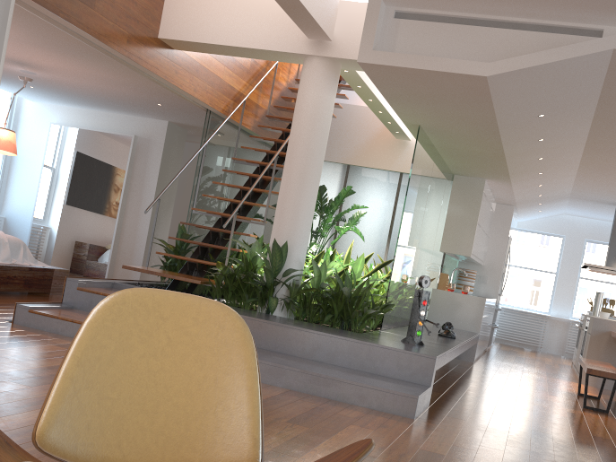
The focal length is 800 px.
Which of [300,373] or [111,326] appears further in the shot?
[300,373]

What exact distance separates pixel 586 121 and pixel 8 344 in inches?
199

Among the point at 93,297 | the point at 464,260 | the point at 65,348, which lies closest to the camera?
the point at 65,348

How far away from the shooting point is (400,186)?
10.9 m

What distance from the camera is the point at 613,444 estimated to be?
18.2ft

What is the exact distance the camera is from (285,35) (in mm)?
6844

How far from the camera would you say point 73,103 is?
35.2ft

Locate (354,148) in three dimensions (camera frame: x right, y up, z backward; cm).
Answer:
(64, 113, -1104)

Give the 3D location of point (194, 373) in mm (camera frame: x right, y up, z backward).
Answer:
(-300, -375, -2074)

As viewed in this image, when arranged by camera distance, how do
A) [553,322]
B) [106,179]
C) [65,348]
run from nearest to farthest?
[65,348] < [106,179] < [553,322]

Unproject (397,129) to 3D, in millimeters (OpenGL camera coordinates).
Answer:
(1138, 1281, -10185)

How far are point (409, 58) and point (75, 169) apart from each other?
266 inches

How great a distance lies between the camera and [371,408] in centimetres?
515

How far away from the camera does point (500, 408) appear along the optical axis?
627 centimetres

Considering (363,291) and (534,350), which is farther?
(534,350)

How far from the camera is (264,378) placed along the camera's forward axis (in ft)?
17.6

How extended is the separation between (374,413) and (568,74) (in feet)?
8.61

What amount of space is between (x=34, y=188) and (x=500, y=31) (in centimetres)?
780

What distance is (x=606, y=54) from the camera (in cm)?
511

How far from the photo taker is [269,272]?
21.3 ft

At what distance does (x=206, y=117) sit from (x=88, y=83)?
141 cm

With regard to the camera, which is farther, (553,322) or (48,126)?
(553,322)

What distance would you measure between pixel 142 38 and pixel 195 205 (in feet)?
6.44
